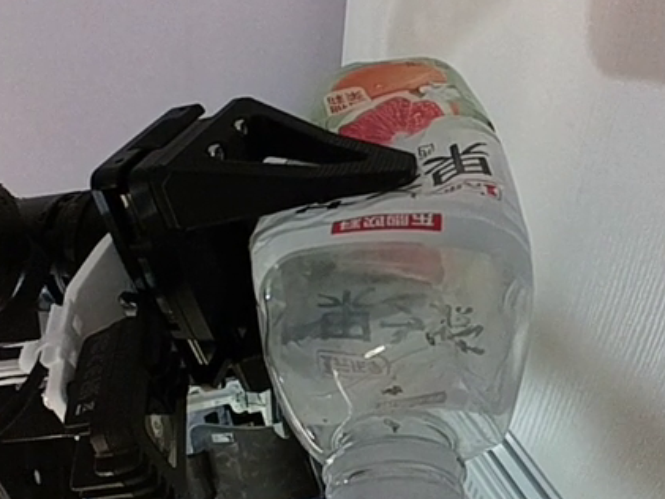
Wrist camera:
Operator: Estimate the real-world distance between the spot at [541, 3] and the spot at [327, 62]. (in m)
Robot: 0.469 m
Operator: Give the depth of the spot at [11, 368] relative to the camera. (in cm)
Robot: 83.1 cm
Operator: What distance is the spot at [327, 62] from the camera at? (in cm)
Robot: 76.6 cm
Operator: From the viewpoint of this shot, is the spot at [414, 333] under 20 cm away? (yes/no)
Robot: yes
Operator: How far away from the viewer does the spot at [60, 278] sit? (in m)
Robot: 0.207 m
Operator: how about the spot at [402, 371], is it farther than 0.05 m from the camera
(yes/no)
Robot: yes
